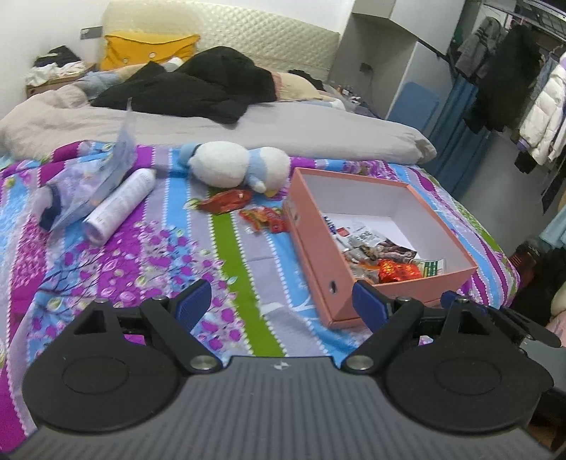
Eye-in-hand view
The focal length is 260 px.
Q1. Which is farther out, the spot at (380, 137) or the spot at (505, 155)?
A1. the spot at (505, 155)

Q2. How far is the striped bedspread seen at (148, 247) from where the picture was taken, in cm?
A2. approx. 42.5 cm

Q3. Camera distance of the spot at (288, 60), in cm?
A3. approx. 177.6 cm

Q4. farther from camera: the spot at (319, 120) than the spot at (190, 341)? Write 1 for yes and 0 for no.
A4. 1

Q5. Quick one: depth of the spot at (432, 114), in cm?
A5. approx. 161.8 cm

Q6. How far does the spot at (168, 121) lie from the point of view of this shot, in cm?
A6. approx. 70.0 cm

